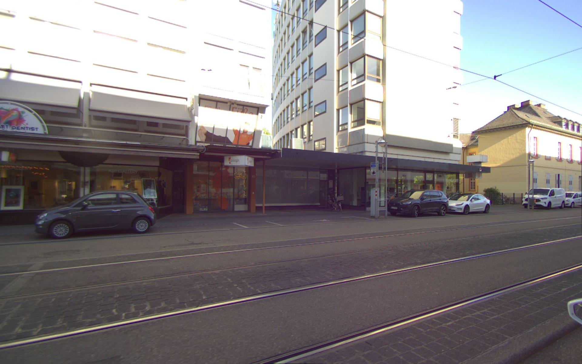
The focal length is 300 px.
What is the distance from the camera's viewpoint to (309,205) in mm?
22765

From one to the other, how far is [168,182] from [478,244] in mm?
18403

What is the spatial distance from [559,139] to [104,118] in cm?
5142

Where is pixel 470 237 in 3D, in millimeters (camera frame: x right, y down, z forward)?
(5178, 1492, 8725)

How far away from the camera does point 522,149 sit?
114 ft

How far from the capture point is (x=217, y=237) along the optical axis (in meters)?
9.48

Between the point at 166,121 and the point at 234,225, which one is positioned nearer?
the point at 234,225

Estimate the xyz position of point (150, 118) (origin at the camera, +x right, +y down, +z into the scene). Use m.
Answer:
(-6.56, -2.92, 13.74)

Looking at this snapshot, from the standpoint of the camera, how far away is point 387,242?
7.84 m

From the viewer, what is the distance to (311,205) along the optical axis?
22.8 metres

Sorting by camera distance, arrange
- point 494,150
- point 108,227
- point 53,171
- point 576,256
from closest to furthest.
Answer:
1. point 576,256
2. point 108,227
3. point 53,171
4. point 494,150

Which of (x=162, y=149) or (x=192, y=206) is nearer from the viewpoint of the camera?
(x=162, y=149)

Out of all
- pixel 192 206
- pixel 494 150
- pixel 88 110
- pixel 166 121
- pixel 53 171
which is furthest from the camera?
pixel 494 150

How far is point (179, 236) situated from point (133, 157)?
6.46 meters

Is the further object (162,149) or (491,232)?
(162,149)

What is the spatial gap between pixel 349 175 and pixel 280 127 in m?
16.9

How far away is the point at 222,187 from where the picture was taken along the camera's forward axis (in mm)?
22544

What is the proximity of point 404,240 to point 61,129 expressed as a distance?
48.0 ft

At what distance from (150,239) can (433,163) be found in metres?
21.2

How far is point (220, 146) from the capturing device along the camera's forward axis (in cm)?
1511

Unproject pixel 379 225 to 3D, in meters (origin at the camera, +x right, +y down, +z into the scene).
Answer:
(3.57, 1.65, 12.33)

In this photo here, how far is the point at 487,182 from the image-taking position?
37787 millimetres

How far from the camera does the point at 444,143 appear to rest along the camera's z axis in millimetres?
26754
